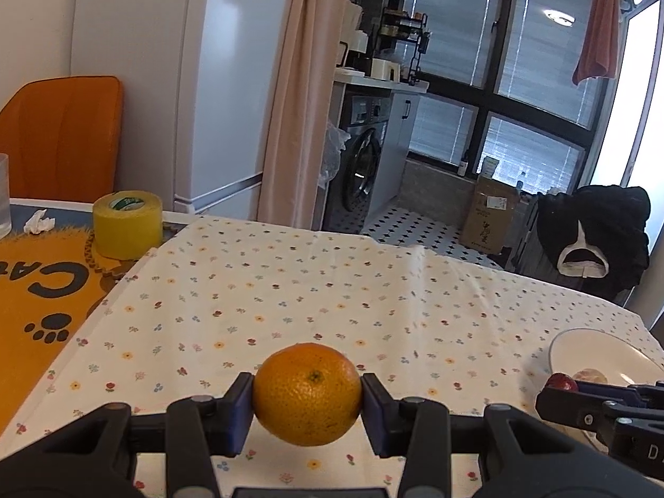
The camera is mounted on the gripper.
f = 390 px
Q: Suppose a life-size photo of the yellow tape roll is scaled to the real-world size of the small orange fruit near column 306, row 394. Does it get enlarged?
A: No.
Q: Which way does the small orange fruit near column 306, row 394 slide in the picture if it's pulled toward the yellow tape roll, left or right?
A: Left.
Q: Suppose the image were accidentally flipped horizontally. Would the yellow tape roll then show up to the left or right of the red fruit near column 558, row 380?
A: Right.
Q: Would recording the width of the small orange fruit near column 306, row 394 in place of the width of the yellow tape roll overestimate or underestimate the true width of the yellow tape roll?
A: Underestimate.
Q: If I nudge the red fruit near column 558, row 380 closer to the small orange fruit near column 306, row 394, which way does it travel in the photo, right or left?
A: Left.
Q: With only the camera's flash lighting them and equally reflective surfaces, which should I tell someone will look dimmer, the yellow tape roll or the red fruit near column 558, row 380?
A: The yellow tape roll.
